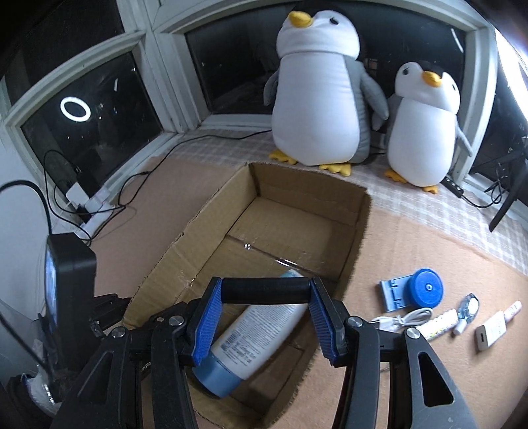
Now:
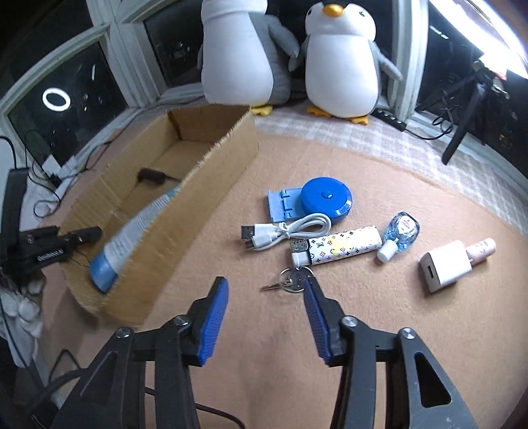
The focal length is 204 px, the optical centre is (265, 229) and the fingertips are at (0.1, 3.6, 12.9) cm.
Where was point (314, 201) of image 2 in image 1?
[421, 294]
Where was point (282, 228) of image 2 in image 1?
[400, 321]
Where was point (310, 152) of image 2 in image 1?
[402, 233]
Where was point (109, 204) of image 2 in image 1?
[184, 277]
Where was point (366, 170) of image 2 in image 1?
[444, 251]
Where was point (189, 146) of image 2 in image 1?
[275, 208]
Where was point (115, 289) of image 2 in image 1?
[283, 414]
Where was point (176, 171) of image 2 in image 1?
[267, 243]
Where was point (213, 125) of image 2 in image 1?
[311, 193]
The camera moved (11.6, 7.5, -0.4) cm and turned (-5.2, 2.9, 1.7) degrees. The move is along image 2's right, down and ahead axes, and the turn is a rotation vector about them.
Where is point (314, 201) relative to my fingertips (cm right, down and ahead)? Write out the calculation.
Match in image 1: (421, 294)
Lens distortion: too large to triangulate
Depth by eye ≈ 18.0 cm
Right of the camera ≈ 4.5 cm
Down from the camera ≈ -2.5 cm
Offset = (right, down, depth) - fingertips = (4.5, -2.5, 18.0) - (0.1, 3.6, 12.9) = (4.4, -6.1, 5.1) cm
Between the fingers? no
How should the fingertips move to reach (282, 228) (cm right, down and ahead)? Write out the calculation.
Match in image 1: (400, 321)
Lens distortion: too large to triangulate
Depth by eye ≈ 17.4 cm
Right of the camera = (x - centre x) * depth / focal length = (282 - 265) * 17.4 / 204 = 1.4 cm
Down from the camera = (y - centre y) * depth / focal length = (228 - 229) * 17.4 / 204 = -0.1 cm
Offset = (right, down, depth) - fingertips = (1.4, -0.1, 17.4) - (0.1, 3.6, 12.9) = (1.3, -3.7, 4.5) cm
Between the fingers? no
